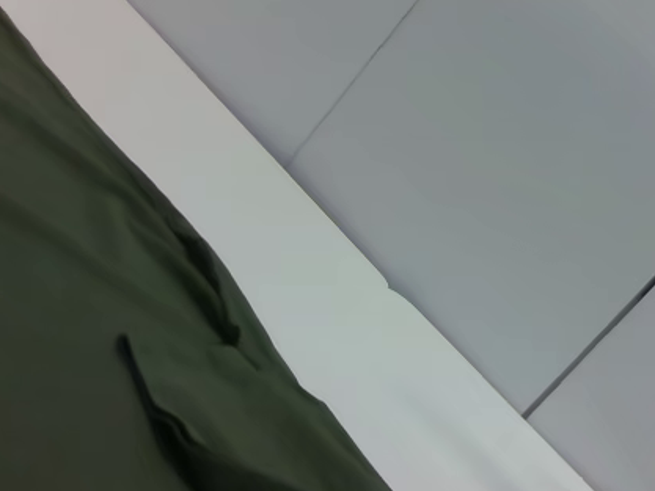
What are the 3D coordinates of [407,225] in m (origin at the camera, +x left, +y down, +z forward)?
(-0.082, -0.021, 0.979)

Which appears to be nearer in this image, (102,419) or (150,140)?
(102,419)

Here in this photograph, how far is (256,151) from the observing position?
1.03 meters

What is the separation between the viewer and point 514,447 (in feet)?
2.63

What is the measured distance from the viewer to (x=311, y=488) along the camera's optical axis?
1.648 feet

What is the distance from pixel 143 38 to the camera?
42.67 inches

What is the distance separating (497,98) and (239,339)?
0.47 m

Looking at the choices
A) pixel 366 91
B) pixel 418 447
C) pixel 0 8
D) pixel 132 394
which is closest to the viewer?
pixel 132 394

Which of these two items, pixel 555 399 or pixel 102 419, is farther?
pixel 555 399

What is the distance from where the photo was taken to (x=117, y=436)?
1.399 feet

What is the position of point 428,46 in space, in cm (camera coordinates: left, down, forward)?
(-10.4, -20.6, 98.8)

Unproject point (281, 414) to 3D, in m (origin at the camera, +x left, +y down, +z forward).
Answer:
(0.026, 0.097, 0.548)

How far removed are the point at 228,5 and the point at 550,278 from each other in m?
0.49

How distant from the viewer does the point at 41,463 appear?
0.38m

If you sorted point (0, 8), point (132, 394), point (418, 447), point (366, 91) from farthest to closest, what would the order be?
point (366, 91) → point (0, 8) → point (418, 447) → point (132, 394)

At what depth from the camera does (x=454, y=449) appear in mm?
700

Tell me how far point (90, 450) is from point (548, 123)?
0.64 m

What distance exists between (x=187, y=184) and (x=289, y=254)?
0.344 feet

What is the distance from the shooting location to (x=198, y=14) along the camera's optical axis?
113.1 cm

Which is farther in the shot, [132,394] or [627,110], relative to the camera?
[627,110]

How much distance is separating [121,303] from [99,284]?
1.6 cm

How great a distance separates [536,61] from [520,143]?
0.266 feet

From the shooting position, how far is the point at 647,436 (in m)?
0.85
